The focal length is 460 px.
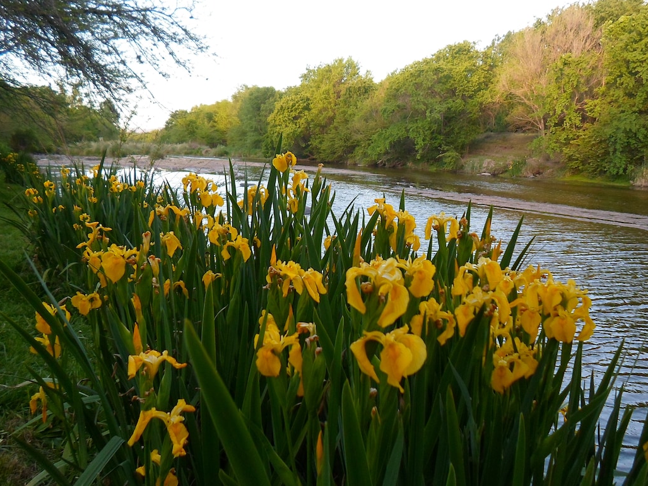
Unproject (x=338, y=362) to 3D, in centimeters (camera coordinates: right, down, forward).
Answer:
(2, 18, 70)

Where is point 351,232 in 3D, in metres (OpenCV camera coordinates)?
(0.09, -0.04, 1.57)

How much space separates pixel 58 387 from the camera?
1.18m

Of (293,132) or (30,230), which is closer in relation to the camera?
(30,230)

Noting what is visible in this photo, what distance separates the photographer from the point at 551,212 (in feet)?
33.2

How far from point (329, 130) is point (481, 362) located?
138 feet

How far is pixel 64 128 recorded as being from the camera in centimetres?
982

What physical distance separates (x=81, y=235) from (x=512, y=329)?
2357 millimetres

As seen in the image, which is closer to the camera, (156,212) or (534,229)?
(156,212)

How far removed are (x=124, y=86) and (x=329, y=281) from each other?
7.26 m

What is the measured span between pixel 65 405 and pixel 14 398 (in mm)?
639

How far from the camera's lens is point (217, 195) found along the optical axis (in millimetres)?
2014

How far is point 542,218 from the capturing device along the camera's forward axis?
930 centimetres

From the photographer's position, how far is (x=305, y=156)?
45.3 metres

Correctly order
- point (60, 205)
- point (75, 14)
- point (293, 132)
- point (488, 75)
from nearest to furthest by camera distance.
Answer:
1. point (60, 205)
2. point (75, 14)
3. point (488, 75)
4. point (293, 132)

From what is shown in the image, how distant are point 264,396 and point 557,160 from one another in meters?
26.2

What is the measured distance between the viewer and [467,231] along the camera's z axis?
1.21 meters

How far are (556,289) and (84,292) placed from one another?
1860 mm

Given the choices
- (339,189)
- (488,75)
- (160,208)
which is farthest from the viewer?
(488,75)

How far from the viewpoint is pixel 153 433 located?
0.76 meters

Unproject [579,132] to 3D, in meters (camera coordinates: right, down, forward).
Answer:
(12.20, -5.27, 21.44)

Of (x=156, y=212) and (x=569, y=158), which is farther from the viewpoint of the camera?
(x=569, y=158)

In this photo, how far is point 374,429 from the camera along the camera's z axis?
0.60 m
